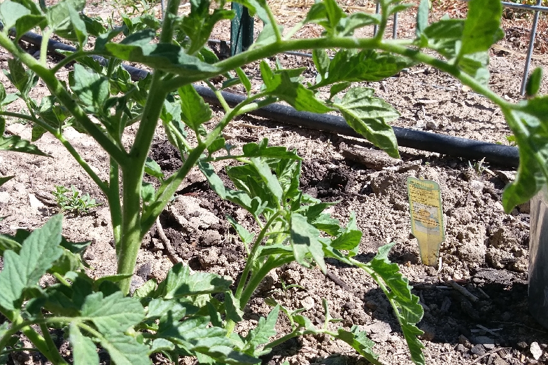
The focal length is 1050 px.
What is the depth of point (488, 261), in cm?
122.3
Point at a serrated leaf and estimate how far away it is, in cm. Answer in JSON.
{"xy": [401, 303], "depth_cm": 95.5}
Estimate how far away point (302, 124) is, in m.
1.50
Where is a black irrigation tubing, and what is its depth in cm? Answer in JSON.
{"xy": [341, 124], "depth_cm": 146.2}
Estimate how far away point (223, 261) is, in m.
1.25
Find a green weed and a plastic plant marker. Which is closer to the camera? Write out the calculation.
Green weed: pixel (73, 201), depth ~ 134.4 cm
Plastic plant marker: pixel (426, 218), depth ~ 118.8 cm
Depths: 118.8 < 134.4
Closer: plastic plant marker
